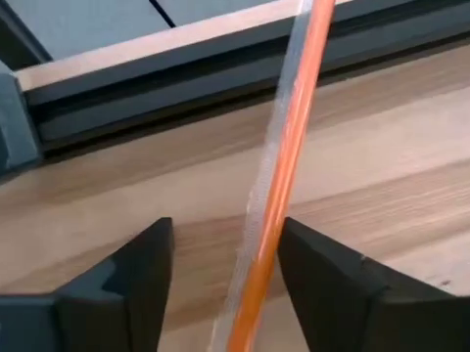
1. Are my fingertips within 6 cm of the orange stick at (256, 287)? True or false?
True.
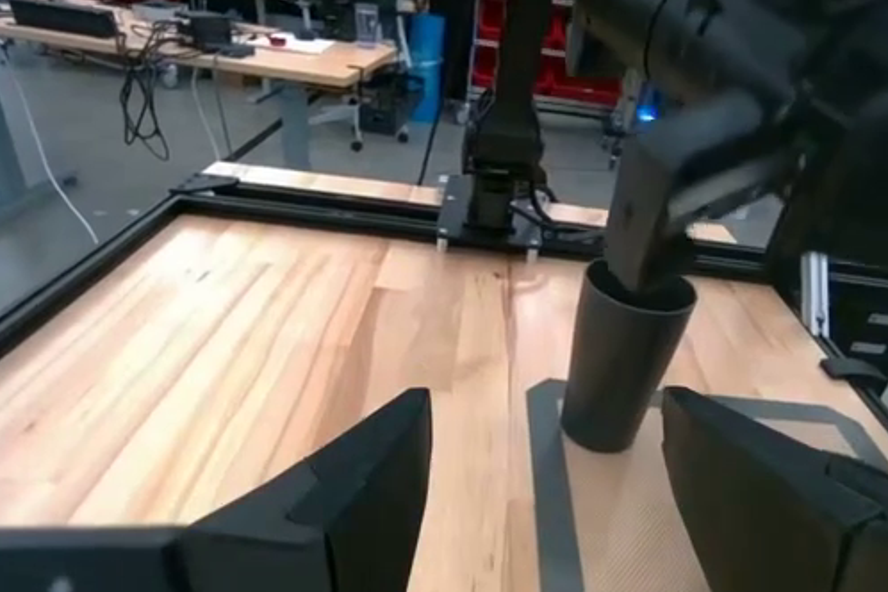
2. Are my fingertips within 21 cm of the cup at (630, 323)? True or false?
False.
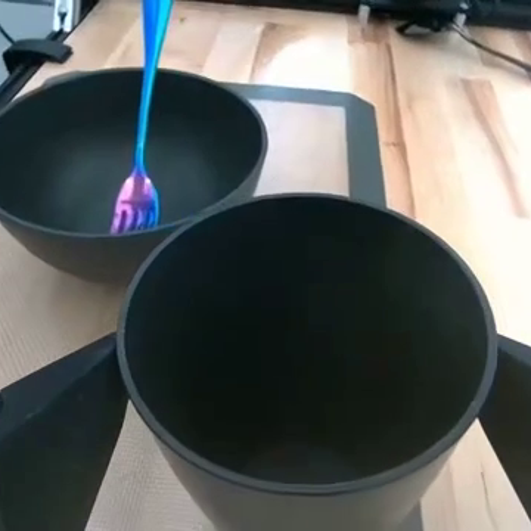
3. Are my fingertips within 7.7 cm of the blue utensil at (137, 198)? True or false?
False.
